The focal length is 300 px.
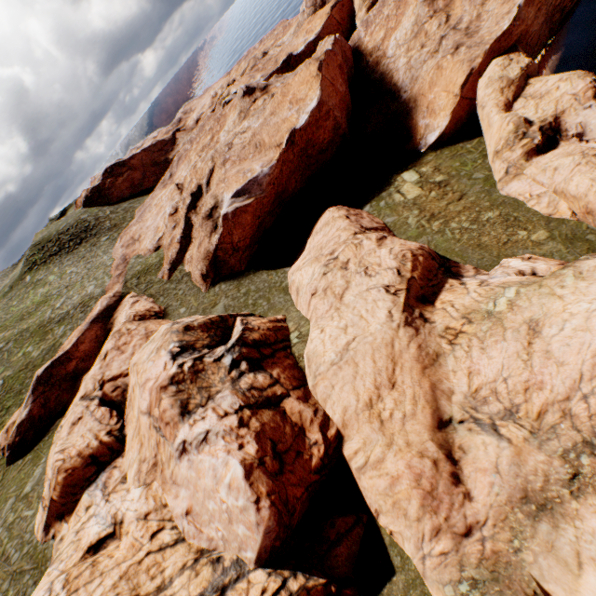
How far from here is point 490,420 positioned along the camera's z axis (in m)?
12.7

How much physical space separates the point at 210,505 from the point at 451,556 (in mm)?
10377

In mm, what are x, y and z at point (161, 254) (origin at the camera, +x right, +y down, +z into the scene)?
(-17297, -5490, 37781)

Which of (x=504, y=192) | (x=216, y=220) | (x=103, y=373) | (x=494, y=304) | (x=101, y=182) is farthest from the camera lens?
(x=101, y=182)

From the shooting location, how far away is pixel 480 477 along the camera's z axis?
40.4 ft

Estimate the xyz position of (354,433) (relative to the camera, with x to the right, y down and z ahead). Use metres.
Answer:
(2.84, 6.83, 15.02)

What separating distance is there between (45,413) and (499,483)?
34897mm

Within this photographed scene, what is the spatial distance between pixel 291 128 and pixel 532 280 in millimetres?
25454

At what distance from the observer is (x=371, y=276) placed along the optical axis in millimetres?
18969

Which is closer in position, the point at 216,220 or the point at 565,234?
the point at 565,234

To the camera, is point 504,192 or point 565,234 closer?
point 565,234

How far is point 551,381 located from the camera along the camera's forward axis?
11438 mm

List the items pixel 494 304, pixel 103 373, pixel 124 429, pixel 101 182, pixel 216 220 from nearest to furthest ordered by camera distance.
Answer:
pixel 494 304
pixel 124 429
pixel 103 373
pixel 216 220
pixel 101 182

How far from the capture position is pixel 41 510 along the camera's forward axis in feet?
63.9

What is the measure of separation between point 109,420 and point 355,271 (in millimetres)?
20641

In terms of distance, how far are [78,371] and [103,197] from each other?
46.1 m

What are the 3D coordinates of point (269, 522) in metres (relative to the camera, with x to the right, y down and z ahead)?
(-1.15, 9.09, 12.05)

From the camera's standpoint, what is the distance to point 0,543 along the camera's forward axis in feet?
65.1

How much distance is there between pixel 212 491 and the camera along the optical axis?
13789mm

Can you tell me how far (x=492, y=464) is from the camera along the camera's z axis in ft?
40.0

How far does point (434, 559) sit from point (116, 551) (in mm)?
14492

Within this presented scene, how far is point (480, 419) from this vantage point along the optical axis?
512 inches
